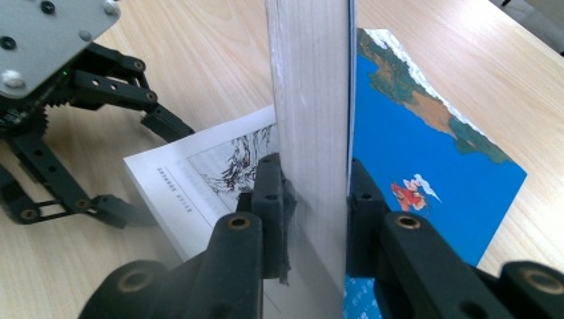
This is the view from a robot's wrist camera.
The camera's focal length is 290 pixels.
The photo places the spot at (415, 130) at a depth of 26.6 cm.
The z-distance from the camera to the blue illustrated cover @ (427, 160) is 25.2 cm.
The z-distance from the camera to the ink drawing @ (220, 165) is 20.6 cm.
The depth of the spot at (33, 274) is 17.8 cm.
